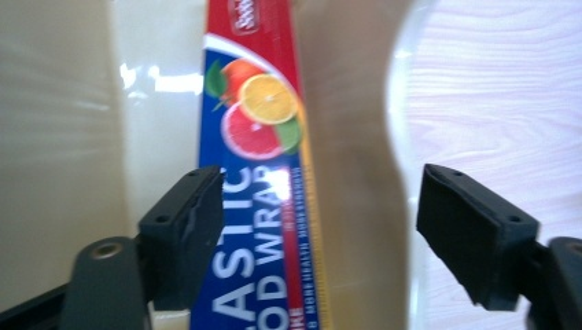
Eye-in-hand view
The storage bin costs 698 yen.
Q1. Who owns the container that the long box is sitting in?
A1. Can't tell from the photo.

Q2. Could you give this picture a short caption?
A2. Food wrap box between gripper jaws

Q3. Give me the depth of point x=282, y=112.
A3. Maybe 155 mm.

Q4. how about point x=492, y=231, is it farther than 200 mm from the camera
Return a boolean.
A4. false

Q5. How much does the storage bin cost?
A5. The storage bin costs 698 yen.

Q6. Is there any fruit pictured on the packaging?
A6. Yes, the packaging has fruit printed on it.

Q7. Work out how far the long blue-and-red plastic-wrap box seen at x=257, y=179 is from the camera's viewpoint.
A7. It's roughly 142 mm from the lens.

